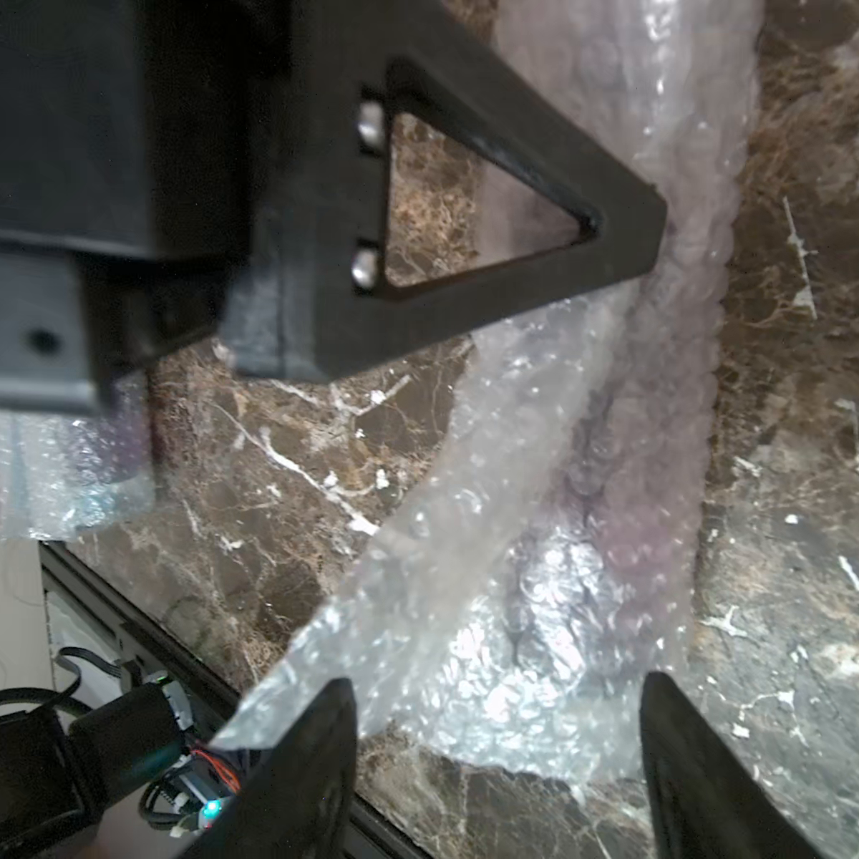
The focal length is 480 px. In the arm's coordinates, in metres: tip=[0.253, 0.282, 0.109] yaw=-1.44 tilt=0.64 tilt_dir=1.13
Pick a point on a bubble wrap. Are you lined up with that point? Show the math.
Bubble wrap: at (72, 467)
Spot straight below the gripper: (643, 540)
Error right in the image ≈ -0.367 m
Error up in the image ≈ -0.007 m, after correcting for the viewing angle (in raw pixels, the point is above the landing spot)
Image right, in the arm's axes = (cos(yaw), sin(yaw)) = (cos(-1.44), sin(-1.44)) = (0.130, -0.991)
Image up, in the arm's axes = (-sin(yaw), cos(yaw)) = (0.991, 0.130)
Move = error right * image right + error up * image up = -0.367 * (0.130, -0.991) + (-0.007) * (0.991, 0.130) = (-0.055, 0.363) m
Goal = tip + move = (0.253, 0.282) + (-0.055, 0.363) = (0.198, 0.645) m
Distance to move = sqrt((-0.055)^2 + 0.363^2) = 0.367 m
Lined up (within 0.02 m)? 0.367 >= 0.02, so no
